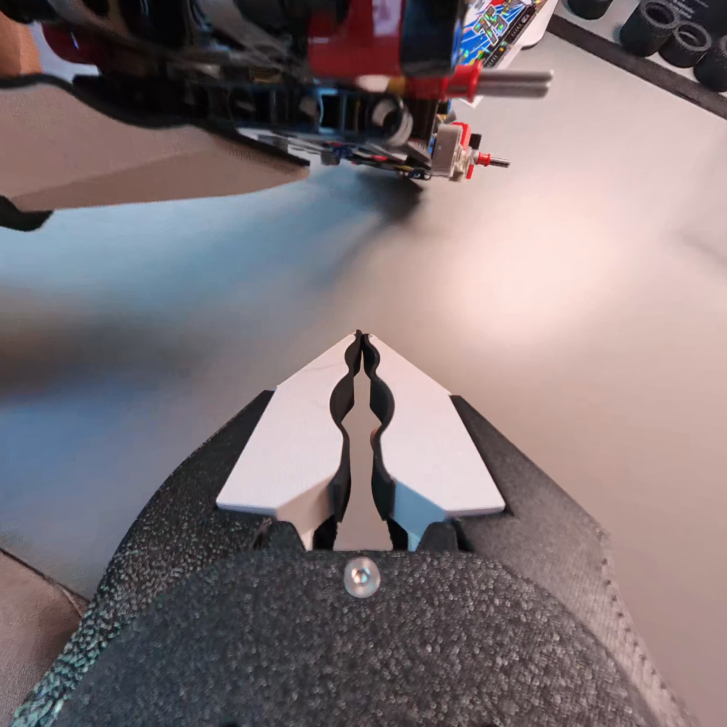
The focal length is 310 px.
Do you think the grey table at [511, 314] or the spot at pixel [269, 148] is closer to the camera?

spot at pixel [269, 148]

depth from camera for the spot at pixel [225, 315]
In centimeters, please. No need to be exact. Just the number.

21

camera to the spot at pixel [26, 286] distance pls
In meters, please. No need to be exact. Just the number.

0.20

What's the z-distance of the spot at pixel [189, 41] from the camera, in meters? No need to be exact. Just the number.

0.06

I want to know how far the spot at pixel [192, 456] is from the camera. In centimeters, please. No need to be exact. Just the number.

7

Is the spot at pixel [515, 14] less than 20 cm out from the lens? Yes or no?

No.

